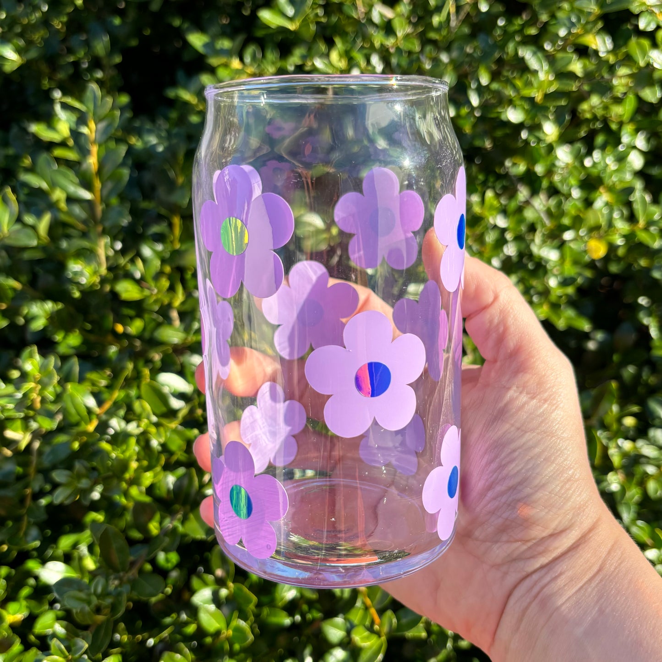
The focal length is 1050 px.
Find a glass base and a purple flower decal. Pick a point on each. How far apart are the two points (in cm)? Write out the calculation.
Glass base: pixel (343, 540), depth ≈ 28.7 cm
Purple flower decal: pixel (245, 233), depth ≈ 26.8 cm
Difference in the image plane ≈ 8.6 cm
Depth difference = 28.7 - 26.8 = 1.9 cm
Total distance = √(difference in the image plane² + depth difference²) = √(8.6² + 1.9²) = 8.8 cm
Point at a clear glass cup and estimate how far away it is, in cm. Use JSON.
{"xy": [332, 321], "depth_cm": 27.1}
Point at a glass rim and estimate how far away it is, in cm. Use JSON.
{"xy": [330, 81], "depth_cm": 26.5}
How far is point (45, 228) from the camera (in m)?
0.34
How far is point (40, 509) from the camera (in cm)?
33.5
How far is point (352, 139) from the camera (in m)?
0.27
